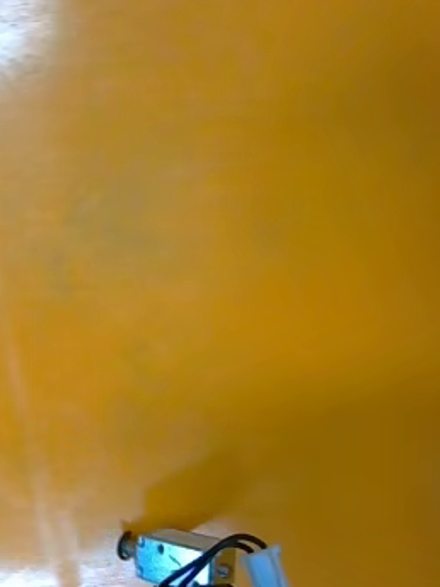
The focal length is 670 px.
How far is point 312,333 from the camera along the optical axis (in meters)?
0.155

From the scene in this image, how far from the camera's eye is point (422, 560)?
171 mm

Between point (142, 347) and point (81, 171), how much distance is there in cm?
4.2

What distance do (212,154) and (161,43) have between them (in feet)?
0.082

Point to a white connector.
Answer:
(272,584)

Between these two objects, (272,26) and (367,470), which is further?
(367,470)

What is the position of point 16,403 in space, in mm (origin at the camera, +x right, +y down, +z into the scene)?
(-48, 26, 156)

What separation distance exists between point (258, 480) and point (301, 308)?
4.4 cm

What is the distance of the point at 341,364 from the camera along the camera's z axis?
0.514ft

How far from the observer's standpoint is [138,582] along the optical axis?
0.169 meters

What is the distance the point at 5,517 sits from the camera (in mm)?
164

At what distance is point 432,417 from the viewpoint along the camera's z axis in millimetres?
161

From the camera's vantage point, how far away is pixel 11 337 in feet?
0.500

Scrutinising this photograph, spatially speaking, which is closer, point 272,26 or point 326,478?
point 272,26

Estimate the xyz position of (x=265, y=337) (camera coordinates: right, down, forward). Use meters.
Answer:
(0.010, 0.010, 0.154)

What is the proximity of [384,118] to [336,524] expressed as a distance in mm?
97

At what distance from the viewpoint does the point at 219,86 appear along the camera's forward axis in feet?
0.460
